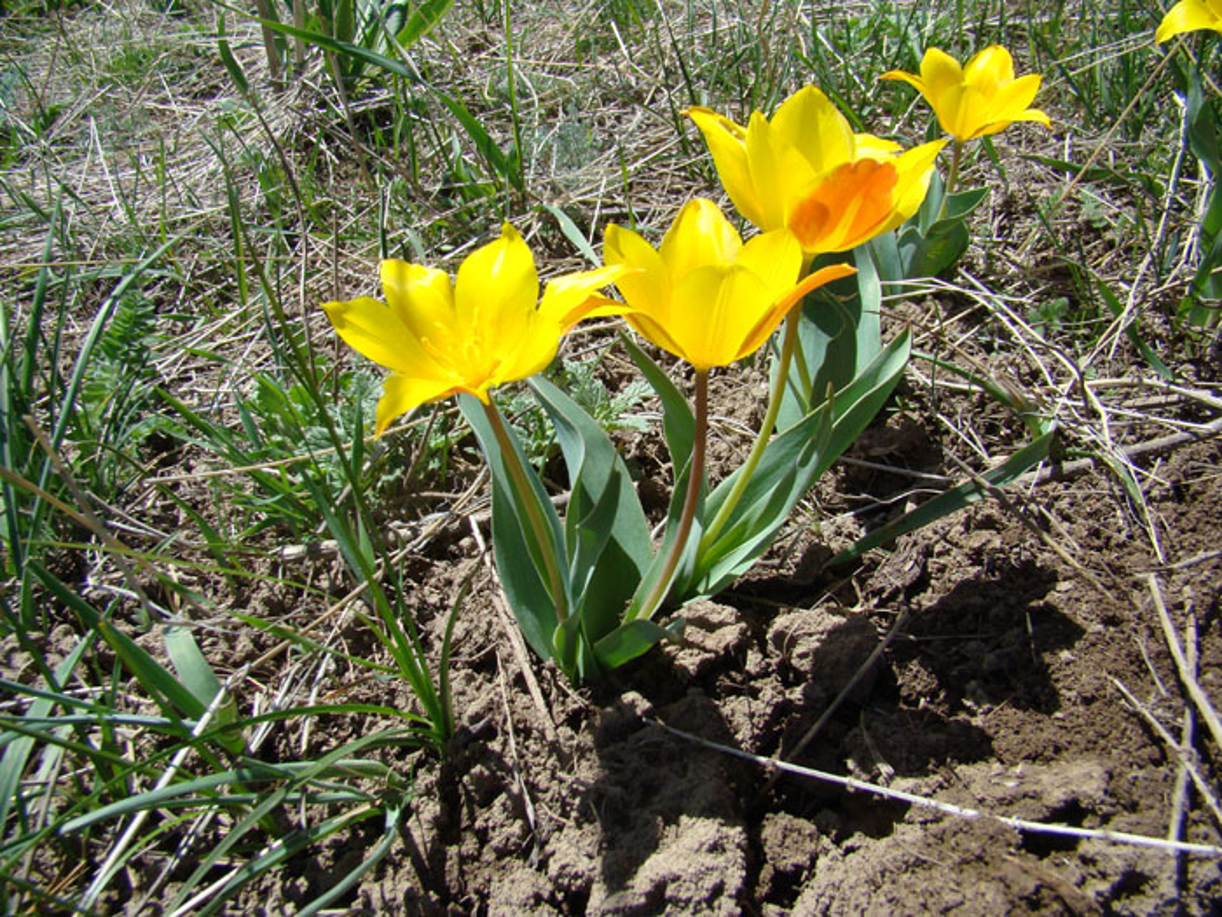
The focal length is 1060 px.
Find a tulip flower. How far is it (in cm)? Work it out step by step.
Location: (707, 313)
Endpoints: (652, 613), (718, 208)
Apparent size = sqrt((718 - 652)^2 + (613 - 208)^2) = 410 px
Actual size: about 10.9 cm
Depth = focal length * actual size / apparent size = 1060 * 10.9 / 410 = 28.2 cm
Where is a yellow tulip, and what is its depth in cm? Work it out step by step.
Location: (466, 322)
Endpoints: (355, 350), (624, 269)
Apparent size = sqrt((624 - 355)^2 + (350 - 269)^2) = 281 px
Actual size: about 7.6 cm
Depth = focal length * actual size / apparent size = 1060 * 7.6 / 281 = 28.7 cm
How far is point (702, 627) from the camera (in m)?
0.35
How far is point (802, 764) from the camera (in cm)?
32.5
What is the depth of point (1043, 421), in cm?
40.6
